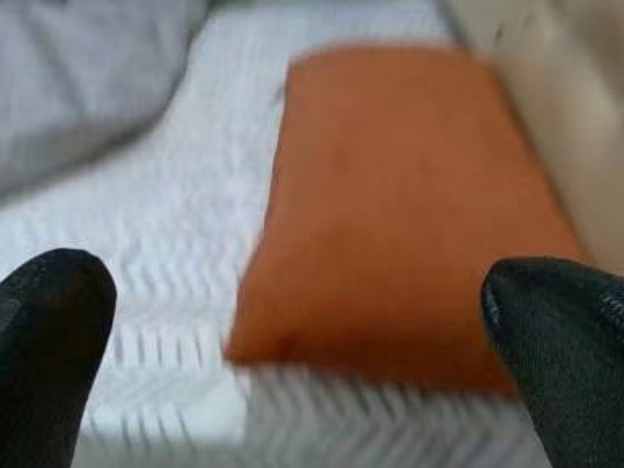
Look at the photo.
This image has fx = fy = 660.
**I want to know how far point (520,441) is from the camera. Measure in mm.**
460 mm.

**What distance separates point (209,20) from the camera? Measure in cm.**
113.6 cm.

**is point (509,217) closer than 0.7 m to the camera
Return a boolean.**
True

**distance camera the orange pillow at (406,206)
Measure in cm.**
45.0 cm.

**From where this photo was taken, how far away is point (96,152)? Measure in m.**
0.736 m.

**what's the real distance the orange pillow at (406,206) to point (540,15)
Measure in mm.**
279 mm.

